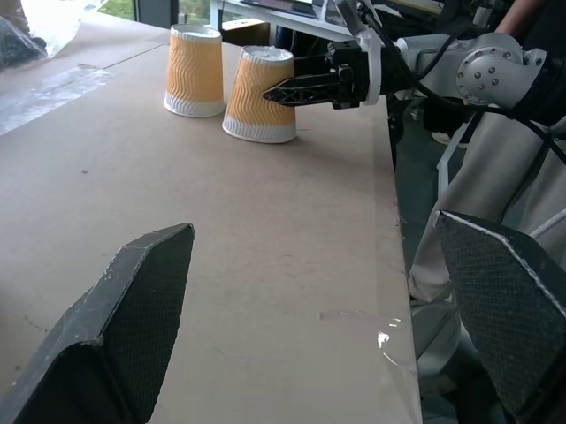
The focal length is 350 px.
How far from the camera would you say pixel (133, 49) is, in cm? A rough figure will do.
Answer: Approx. 56 cm
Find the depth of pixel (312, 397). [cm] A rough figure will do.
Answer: Approx. 17 cm
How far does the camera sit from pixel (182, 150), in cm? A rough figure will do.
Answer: Approx. 34 cm
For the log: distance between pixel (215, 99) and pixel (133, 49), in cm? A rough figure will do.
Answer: Approx. 26 cm
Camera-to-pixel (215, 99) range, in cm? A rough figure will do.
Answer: Approx. 41 cm
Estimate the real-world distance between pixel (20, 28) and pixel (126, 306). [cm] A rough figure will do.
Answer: Approx. 54 cm
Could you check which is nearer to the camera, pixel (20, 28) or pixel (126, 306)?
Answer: Pixel (126, 306)
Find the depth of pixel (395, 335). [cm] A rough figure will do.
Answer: Approx. 21 cm
